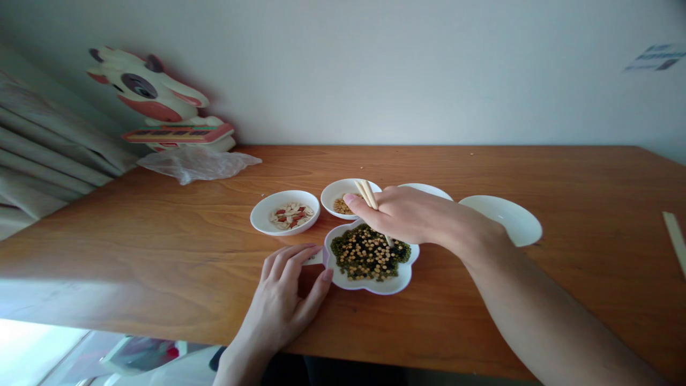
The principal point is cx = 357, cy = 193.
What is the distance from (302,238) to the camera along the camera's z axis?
310mm

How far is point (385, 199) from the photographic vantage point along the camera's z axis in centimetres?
17.3

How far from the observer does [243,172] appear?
1.555ft

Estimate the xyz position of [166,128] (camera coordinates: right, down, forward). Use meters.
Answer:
(-0.571, -0.259, 0.498)

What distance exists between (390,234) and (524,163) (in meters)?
0.534

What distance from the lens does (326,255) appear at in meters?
0.248

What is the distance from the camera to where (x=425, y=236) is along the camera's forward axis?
148 millimetres

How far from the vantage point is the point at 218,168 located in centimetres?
45.2

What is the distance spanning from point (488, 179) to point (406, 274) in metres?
0.367

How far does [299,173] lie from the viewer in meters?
0.453

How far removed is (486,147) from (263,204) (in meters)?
0.651

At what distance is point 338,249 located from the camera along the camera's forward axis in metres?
0.278

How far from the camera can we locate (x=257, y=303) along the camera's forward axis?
0.652 ft

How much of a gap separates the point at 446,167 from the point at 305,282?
459 mm

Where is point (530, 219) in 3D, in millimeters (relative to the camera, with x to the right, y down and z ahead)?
(269, 53, 255)

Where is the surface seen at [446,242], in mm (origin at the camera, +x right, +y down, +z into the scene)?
(76, 55, 141)

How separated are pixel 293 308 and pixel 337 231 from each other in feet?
0.470
